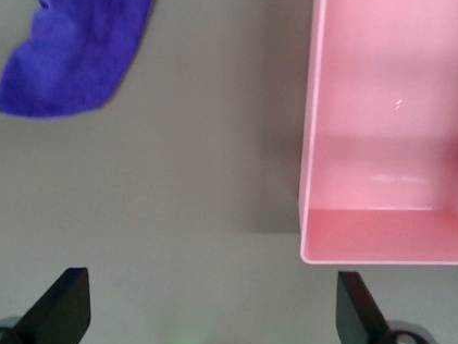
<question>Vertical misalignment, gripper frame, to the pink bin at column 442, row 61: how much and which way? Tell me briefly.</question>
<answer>9.6 centimeters up in the tool frame.</answer>
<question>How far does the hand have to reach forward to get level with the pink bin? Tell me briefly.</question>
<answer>Roughly 33.7 centimeters ahead of the tips.</answer>
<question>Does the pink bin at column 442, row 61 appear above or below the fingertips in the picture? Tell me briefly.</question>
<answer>The pink bin at column 442, row 61 appears above the fingertips in the picture.</answer>
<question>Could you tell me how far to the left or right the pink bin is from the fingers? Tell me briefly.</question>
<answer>Looks like 24.4 centimeters right.</answer>
